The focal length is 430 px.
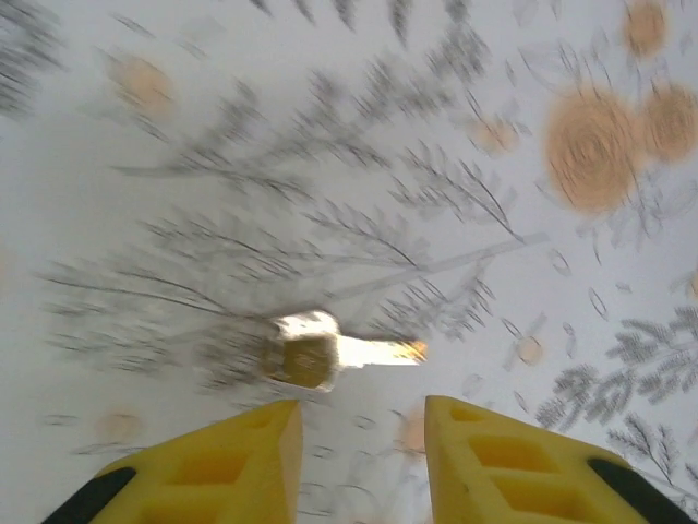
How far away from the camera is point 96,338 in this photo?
11.2cm

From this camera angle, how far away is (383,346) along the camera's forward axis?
135 mm

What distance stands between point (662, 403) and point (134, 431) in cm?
19.4

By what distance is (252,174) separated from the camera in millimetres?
123

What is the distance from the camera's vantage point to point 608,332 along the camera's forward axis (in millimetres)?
162

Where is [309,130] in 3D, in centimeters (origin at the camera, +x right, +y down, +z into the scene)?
(-1.3, -4.0, 12.7)

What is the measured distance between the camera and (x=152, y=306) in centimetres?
11.6

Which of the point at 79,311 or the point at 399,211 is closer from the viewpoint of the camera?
the point at 79,311

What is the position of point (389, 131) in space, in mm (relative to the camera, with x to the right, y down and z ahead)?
(12, -42, 135)

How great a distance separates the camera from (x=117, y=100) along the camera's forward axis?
112 mm

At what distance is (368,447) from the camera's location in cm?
13.5

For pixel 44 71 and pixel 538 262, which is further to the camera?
pixel 538 262

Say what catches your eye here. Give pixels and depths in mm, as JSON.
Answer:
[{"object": "brass key", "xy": [327, 355], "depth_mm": 130}]

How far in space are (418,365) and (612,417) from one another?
0.087 meters

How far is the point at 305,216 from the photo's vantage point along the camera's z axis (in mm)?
127

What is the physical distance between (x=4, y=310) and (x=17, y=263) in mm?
12

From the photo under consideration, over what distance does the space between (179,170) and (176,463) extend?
0.257 feet
